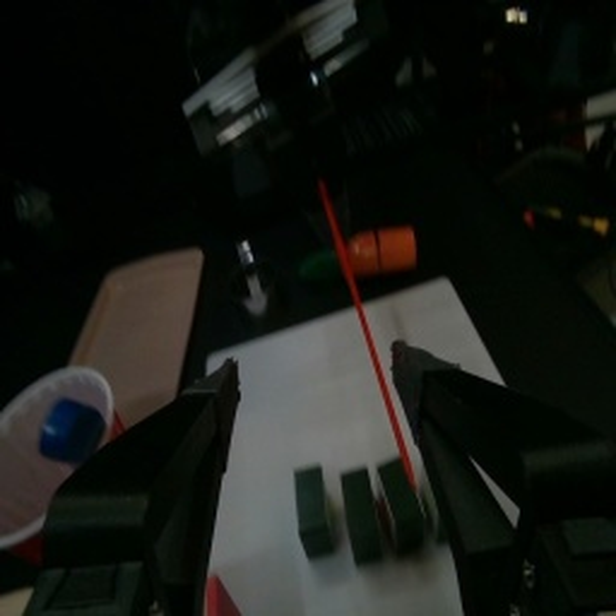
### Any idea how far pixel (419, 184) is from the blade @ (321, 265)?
0.185 m.

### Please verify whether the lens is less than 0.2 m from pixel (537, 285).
No.

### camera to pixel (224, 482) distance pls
0.306 m.

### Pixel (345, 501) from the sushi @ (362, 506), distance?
0.011 m.

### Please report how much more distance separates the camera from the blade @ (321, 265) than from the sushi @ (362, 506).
0.185 m.

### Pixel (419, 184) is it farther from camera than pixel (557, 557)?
Yes.

